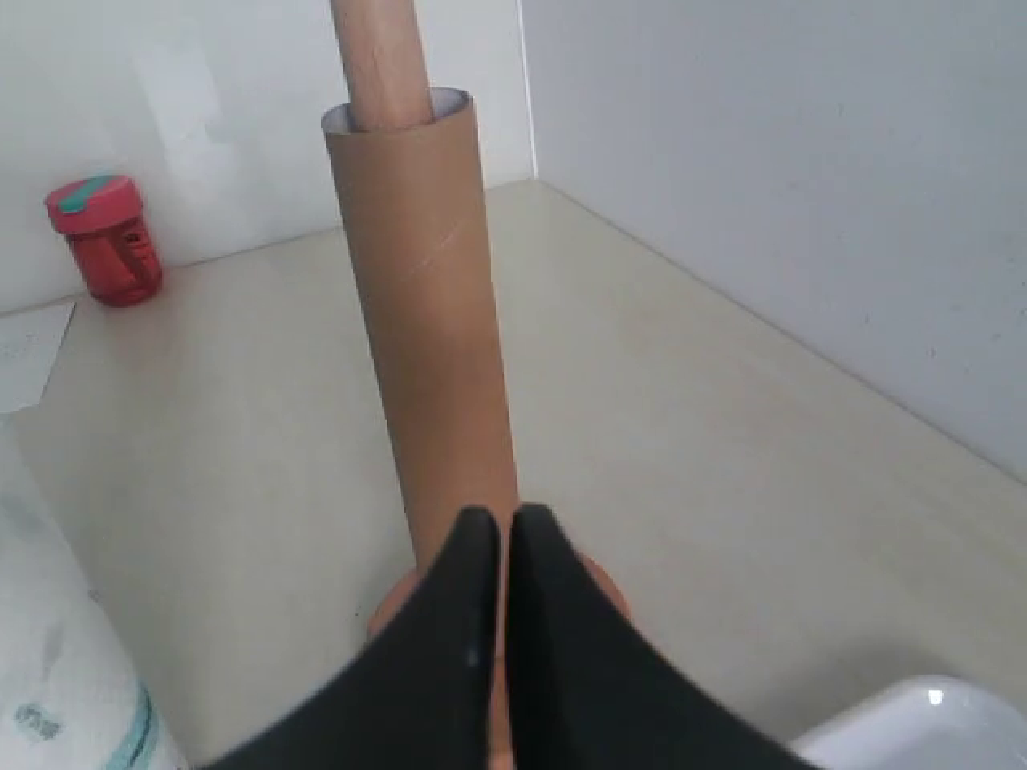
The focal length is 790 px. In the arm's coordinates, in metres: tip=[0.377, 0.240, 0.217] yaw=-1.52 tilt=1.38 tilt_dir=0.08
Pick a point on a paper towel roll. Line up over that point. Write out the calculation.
Paper towel roll: at (76, 706)
Spot straight below the gripper: below the picture
Error right in the picture: about -0.162 m
Error up in the picture: about 0.080 m
Picture right, in the arm's axes = (cos(yaw), sin(yaw)) = (cos(-1.52), sin(-1.52)) = (0.051, -0.999)
Picture up, in the arm's axes = (-sin(yaw), cos(yaw)) = (0.999, 0.051)
Move = error right * picture right + error up * picture up = -0.162 * (0.051, -0.999) + 0.080 * (0.999, 0.051) = (0.072, 0.166) m
Target = tip + move = (0.377, 0.240) + (0.072, 0.166) = (0.449, 0.406) m
Distance to move = sqrt(0.072^2 + 0.166^2) = 0.181 m
Lined up before the move (within 0.02 m)? 0.181 >= 0.02, so no
